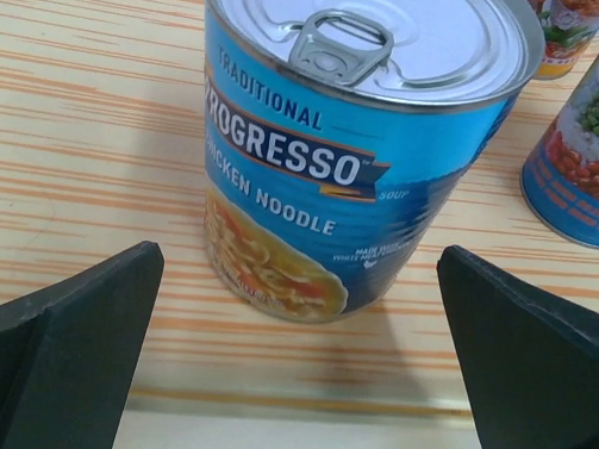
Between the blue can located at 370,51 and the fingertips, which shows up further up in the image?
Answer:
the blue can located at 370,51
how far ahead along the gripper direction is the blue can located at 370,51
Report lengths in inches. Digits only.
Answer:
0.3
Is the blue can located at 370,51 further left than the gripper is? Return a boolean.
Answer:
false
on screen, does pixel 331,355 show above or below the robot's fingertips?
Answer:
below
